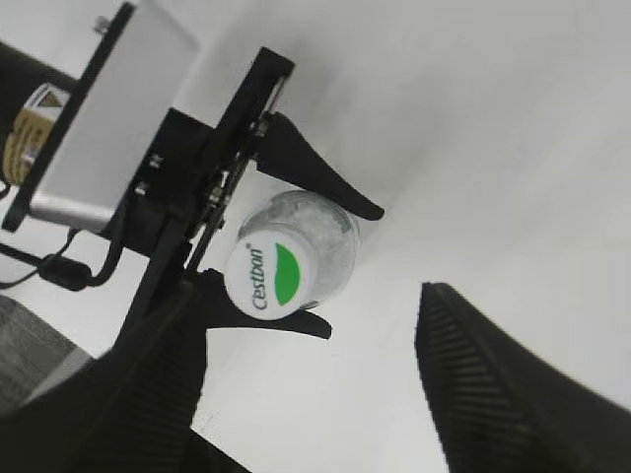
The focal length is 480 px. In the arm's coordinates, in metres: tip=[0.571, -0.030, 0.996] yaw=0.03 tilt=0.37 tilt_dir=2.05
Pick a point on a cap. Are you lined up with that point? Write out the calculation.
Cap: pixel (273, 275)
Going straight down, the gripper lands at: (347, 249)
Error right in the image ≈ -0.019 m
Error up in the image ≈ 0.002 m
Image right, in the arm's axes = (cos(yaw), sin(yaw)) = (cos(0.03), sin(0.03)) = (1.000, 0.030)
Image up, in the arm's axes = (-sin(yaw), cos(yaw)) = (-0.030, 1.000)
Move = error right × image right + error up × image up = -0.019 × (1.000, 0.030) + 0.002 × (-0.030, 1.000) = (-0.019, 0.001) m
Goal = tip + move = (0.571, -0.030) + (-0.019, 0.001) = (0.552, -0.029) m
Distance to move = √((-0.019)² + 0.001²) = 0.019 m
Lined up (within 0.02 m)? 0.019 < 0.02, so yes
